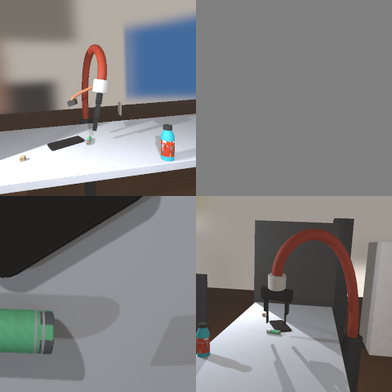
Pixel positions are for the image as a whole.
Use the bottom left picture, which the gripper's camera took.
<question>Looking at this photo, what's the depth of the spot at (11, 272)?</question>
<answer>16.6 cm</answer>
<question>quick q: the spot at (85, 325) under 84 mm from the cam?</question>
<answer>No</answer>
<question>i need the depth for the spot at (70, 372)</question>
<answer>19.2 cm</answer>
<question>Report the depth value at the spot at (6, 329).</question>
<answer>16.3 cm</answer>
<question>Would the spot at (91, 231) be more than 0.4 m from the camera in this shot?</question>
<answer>No</answer>
